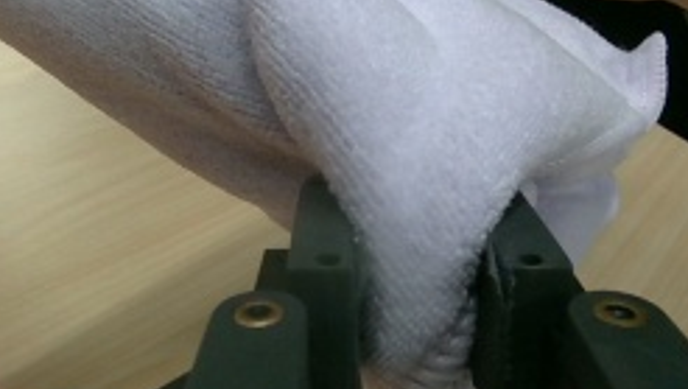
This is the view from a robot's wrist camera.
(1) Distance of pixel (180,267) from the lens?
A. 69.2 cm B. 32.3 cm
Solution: B
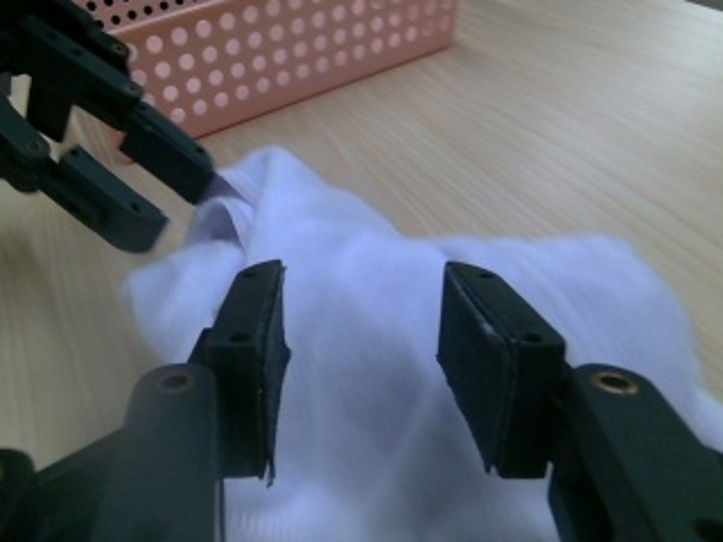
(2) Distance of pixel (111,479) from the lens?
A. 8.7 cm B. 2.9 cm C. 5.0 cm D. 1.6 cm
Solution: C
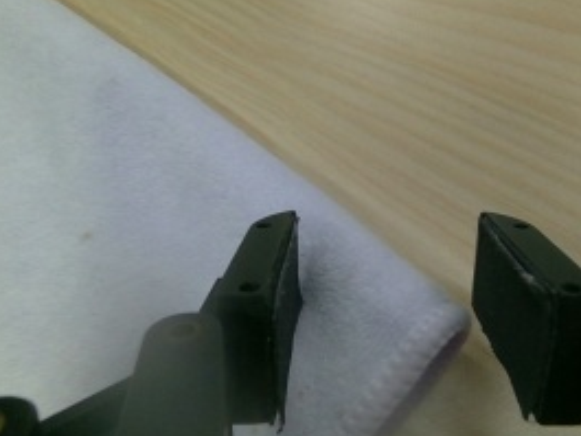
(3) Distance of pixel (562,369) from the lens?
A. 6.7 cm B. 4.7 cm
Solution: A
